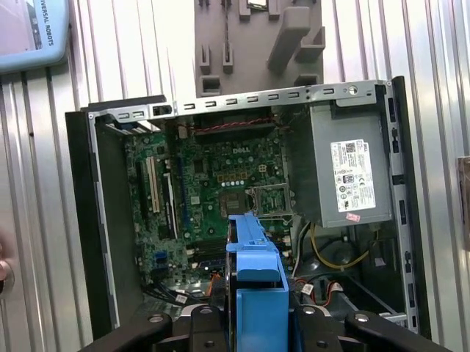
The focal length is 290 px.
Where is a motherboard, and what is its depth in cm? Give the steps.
Position in the image: (189, 182)
Opposite edges: (133, 209), (290, 193)
Size in the image = sqrt((290 - 133)^2 + (209 - 193)^2) = 158 px
True size: about 24.5 cm
Distance = focal length * true size / size in the image = 290 * 24.5 / 158 = 45.0 cm
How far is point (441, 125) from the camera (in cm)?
48.8
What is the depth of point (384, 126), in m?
0.32
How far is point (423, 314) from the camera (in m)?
0.32
